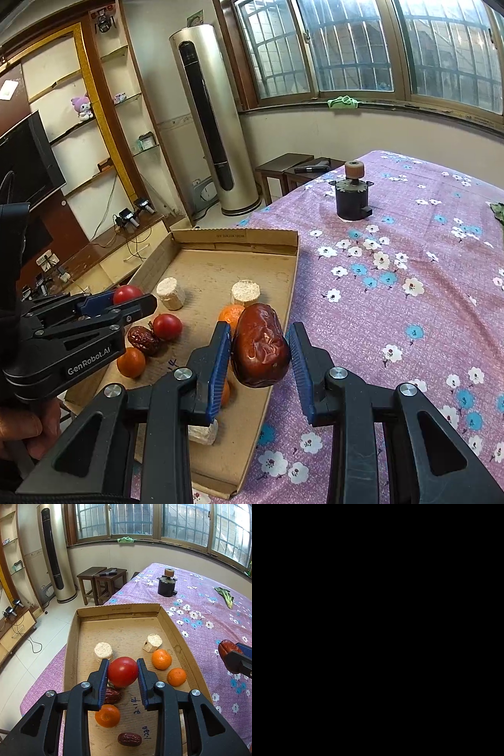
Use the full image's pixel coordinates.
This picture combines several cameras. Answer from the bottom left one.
Operator: From the green cloth seen at column 125, row 540, how far is pixel column 75, row 636? Round it.
Robot: 137 cm
Operator: ok so the shallow cardboard tray seen at column 72, row 639 and the round red tomato seen at column 123, row 671, which one is further away from the camera in this shot
Robot: The shallow cardboard tray
Operator: When you look at this photo, can you tell me which of the two, pixel column 200, row 602 or the white tiled floor seen at column 37, row 647, is positioned farther away from the camera that took it?
Robot: The white tiled floor seen at column 37, row 647
Operator: Need depth of the green cloth seen at column 125, row 540 from the camera. Round it.
Robot: 109 cm
Operator: I'm trying to tell which is farther from the camera, pixel column 42, row 576 or pixel column 47, row 670.
Robot: Pixel column 42, row 576
